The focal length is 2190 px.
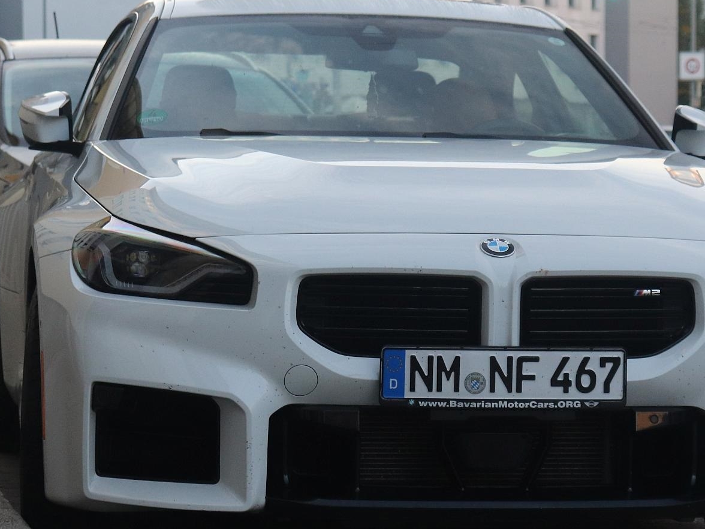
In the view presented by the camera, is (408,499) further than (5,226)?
No

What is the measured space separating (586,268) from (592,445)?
44 cm

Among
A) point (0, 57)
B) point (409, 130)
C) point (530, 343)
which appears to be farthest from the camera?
point (0, 57)

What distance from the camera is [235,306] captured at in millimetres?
5111

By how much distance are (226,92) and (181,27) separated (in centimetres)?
43

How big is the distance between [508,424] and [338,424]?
40 centimetres

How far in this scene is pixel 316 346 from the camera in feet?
16.7

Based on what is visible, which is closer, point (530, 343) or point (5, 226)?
point (530, 343)

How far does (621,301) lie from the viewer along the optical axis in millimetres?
5139

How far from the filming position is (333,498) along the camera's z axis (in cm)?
516

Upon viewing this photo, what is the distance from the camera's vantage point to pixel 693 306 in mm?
5195

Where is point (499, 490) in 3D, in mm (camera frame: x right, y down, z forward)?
(348, 538, 5203)

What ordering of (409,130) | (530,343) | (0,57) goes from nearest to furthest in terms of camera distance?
(530,343) < (409,130) < (0,57)

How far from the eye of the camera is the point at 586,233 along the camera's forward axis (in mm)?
5179

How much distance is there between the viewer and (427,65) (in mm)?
6624

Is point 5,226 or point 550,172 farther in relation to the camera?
point 5,226

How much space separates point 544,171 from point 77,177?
132 cm

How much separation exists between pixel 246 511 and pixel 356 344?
18.5 inches

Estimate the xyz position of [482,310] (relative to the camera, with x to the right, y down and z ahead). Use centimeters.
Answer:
(30, 11, 507)

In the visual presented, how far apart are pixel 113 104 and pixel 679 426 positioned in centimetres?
218

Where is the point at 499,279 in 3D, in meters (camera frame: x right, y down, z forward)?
(0.34, 0.04, 5.05)

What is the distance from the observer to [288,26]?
6.77 m

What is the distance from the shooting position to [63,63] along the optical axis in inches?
423
